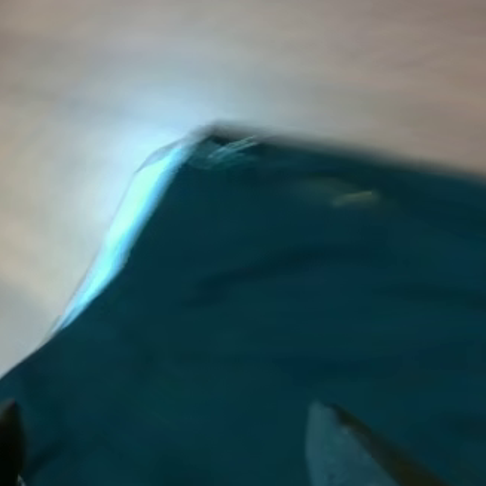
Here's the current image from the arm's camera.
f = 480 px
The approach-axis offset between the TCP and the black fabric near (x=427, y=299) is 126 millimeters.
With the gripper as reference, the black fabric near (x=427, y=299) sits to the right.
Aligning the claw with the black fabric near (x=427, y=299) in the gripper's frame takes 118 millimeters to the right and 45 millimeters down.
